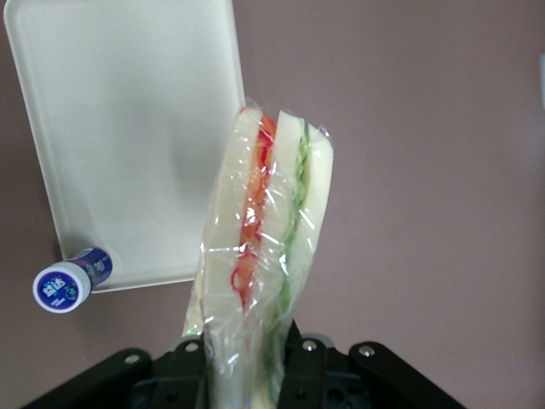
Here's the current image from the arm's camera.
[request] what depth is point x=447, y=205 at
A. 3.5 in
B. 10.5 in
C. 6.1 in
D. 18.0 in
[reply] D
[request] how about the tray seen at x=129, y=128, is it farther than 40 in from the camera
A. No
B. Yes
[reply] A
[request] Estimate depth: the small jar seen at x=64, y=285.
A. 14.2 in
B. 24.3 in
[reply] A
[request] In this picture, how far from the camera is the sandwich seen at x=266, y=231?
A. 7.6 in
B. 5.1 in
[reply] B
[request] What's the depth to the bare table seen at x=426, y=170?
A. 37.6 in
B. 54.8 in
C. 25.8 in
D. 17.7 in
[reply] D
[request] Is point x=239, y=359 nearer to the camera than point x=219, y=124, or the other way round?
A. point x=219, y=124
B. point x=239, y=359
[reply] B
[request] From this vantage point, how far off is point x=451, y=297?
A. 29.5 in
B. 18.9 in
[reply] B
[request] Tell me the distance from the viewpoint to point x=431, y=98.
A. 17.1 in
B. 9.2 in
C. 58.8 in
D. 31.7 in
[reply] A
